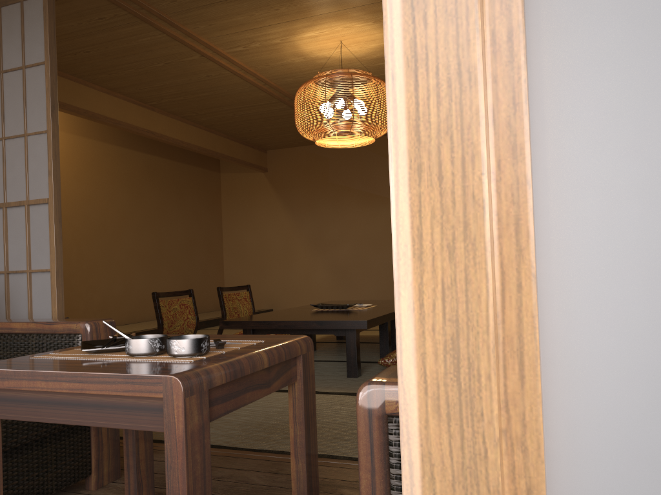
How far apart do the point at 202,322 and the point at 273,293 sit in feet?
6.18

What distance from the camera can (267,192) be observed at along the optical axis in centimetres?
869

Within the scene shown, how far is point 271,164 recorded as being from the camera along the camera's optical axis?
28.4ft

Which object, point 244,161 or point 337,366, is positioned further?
point 244,161

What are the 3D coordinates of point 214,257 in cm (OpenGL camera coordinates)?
(-177, 2, -873)

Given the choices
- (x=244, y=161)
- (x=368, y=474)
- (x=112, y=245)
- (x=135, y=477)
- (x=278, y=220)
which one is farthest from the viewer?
(x=278, y=220)

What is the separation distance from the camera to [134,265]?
23.1ft

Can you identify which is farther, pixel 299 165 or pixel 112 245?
pixel 299 165

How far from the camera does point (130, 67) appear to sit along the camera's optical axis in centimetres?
502

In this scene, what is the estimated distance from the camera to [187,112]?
6.48m

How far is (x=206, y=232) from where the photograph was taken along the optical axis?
336 inches

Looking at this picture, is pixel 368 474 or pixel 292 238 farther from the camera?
pixel 292 238

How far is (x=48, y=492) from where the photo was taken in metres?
1.63

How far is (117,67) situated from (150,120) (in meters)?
1.19

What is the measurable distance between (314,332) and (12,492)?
2189 mm

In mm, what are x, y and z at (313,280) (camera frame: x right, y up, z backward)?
(-251, -311, -8413)

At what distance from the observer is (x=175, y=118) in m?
6.58

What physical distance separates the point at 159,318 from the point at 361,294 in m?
4.34

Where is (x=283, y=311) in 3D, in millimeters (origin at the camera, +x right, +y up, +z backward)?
(-351, -396, -4295)

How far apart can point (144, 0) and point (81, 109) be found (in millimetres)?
1814

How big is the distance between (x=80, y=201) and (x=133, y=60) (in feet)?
6.81

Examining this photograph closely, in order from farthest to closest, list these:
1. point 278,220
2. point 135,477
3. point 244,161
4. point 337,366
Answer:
point 278,220, point 244,161, point 337,366, point 135,477

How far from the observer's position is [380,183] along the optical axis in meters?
8.04
